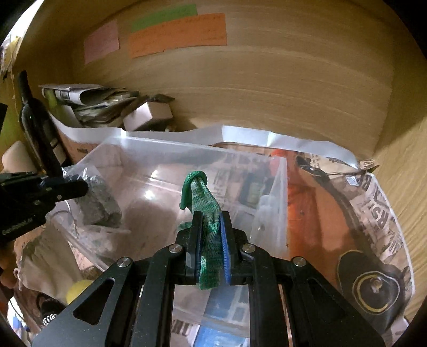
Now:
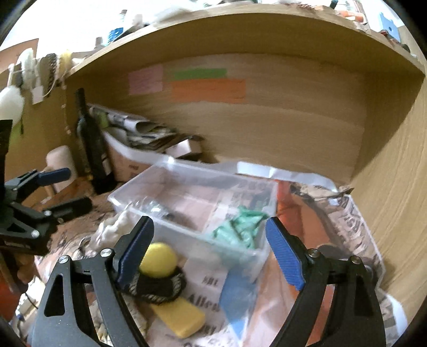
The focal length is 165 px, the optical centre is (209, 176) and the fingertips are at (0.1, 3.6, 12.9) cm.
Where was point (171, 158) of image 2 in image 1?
[123, 131]
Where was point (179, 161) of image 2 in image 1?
[136, 134]
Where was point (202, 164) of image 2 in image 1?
[170, 134]
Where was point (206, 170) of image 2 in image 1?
[172, 143]
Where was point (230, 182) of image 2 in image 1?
[211, 156]
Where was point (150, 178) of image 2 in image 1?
[101, 160]
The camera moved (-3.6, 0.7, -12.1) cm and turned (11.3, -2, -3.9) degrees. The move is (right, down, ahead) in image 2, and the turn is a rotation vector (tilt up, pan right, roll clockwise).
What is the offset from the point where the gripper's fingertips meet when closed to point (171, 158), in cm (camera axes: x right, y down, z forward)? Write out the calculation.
In image 1: (123, 131)
Lens distortion: too large to triangulate
Depth ≈ 36.0 cm
Right of the camera ≈ -8.5 cm
Down from the camera ≈ -4.1 cm
Offset = (right, down, depth) − fingertips = (-8.5, -4.1, 36.0) − (0.1, 3.6, 12.9) = (-8.6, -7.7, 23.1) cm
Is that point where the fingertips would close? no
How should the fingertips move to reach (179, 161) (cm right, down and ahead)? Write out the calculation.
In image 1: (136, 134)
Lens distortion: too large to triangulate
Depth ≈ 35.8 cm
Right of the camera = (x − centre x) × depth / focal length = (179 − 209) × 35.8 / 165 = -6.5 cm
Down from the camera = (y − centre y) × depth / focal length = (161 − 176) × 35.8 / 165 = -3.3 cm
Offset = (right, down, depth) − fingertips = (-6.5, -3.3, 35.8) − (0.1, 3.6, 12.9) = (-6.6, -6.9, 22.9) cm
Is that point where the fingertips would close? no
